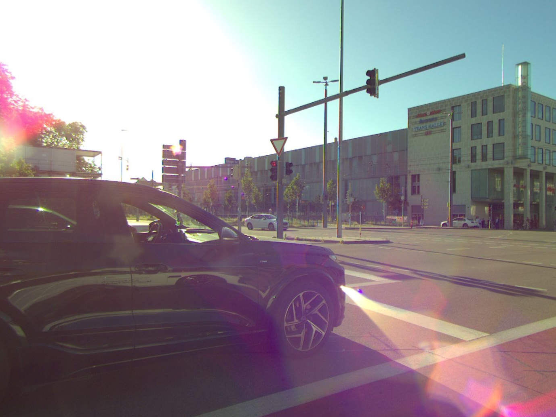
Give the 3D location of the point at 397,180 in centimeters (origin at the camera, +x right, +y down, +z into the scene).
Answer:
(2259, -517, 7654)

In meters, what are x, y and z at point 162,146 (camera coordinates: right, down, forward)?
(-9.50, -4.93, 32.21)

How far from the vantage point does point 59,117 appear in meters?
62.3

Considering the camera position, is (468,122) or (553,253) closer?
(553,253)

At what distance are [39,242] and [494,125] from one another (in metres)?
71.0

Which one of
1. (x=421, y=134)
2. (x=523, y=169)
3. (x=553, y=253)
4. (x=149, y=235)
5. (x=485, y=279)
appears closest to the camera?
(x=149, y=235)

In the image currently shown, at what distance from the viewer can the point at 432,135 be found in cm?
7099

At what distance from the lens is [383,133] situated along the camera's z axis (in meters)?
79.6

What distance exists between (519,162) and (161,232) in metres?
71.2

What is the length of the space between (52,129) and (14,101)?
14958 mm

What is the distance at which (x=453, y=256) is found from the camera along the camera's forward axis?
12.4 metres

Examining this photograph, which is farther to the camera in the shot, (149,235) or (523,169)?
(523,169)

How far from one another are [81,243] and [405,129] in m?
78.1

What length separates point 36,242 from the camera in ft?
9.00

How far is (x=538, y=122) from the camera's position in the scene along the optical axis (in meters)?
67.4

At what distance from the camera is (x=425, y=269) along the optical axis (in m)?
9.67

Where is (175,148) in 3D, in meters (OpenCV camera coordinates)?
(-8.55, -4.83, 32.73)

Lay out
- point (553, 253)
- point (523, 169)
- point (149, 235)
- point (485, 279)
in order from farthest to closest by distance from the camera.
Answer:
point (523, 169), point (553, 253), point (485, 279), point (149, 235)

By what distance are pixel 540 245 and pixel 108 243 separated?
64.5ft

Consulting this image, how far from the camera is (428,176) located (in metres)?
71.5

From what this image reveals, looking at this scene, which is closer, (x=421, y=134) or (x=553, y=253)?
(x=553, y=253)

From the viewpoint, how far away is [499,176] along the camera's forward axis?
66.6m

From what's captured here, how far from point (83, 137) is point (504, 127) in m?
67.0
